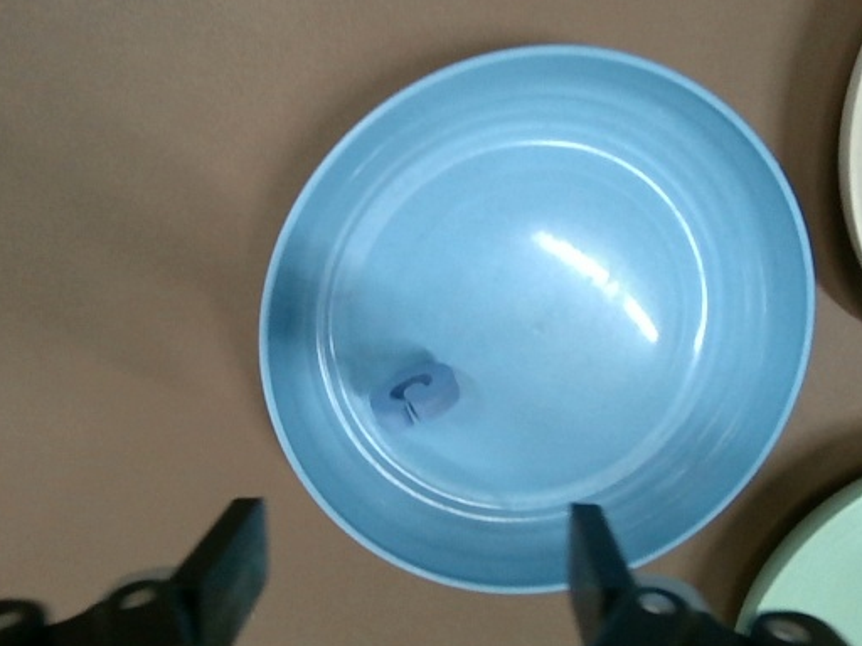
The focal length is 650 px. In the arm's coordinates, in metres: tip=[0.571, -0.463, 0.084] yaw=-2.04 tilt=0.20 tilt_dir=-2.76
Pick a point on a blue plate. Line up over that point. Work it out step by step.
Blue plate: at (541, 290)
Spot straight below the gripper: (397, 416)
Offset right in the picture ≈ 0.056 m
Offset up in the picture ≈ 0.045 m
Picture right, in the arm's axes = (cos(yaw), sin(yaw)) = (cos(-2.04), sin(-2.04)) = (-0.452, -0.892)
Picture up, in the arm's axes = (-sin(yaw), cos(yaw)) = (0.892, -0.452)
Move = offset right × picture right + offset up × picture up = 0.056 × (-0.452, -0.892) + 0.045 × (0.892, -0.452) = (0.015, -0.070) m
Goal = tip + move = (0.571, -0.463) + (0.015, -0.070) = (0.586, -0.533) m
Length of the move = √(0.015² + (-0.070)²) = 0.072 m
Already lined up (within 0.02 m)? 0.072 ≥ 0.02, so no
